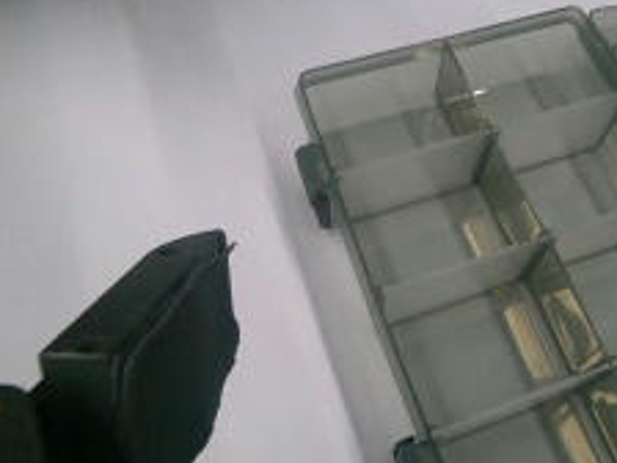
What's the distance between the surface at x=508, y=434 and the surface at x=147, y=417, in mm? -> Estimated: 178mm.
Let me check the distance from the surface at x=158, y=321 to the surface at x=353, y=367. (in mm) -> Approximately 168mm.
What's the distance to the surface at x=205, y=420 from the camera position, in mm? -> About 85mm from the camera.
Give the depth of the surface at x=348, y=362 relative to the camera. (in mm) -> Approximately 234mm.
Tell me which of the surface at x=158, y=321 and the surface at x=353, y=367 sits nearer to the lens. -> The nearer one is the surface at x=158, y=321.
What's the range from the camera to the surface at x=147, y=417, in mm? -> Approximately 71mm.
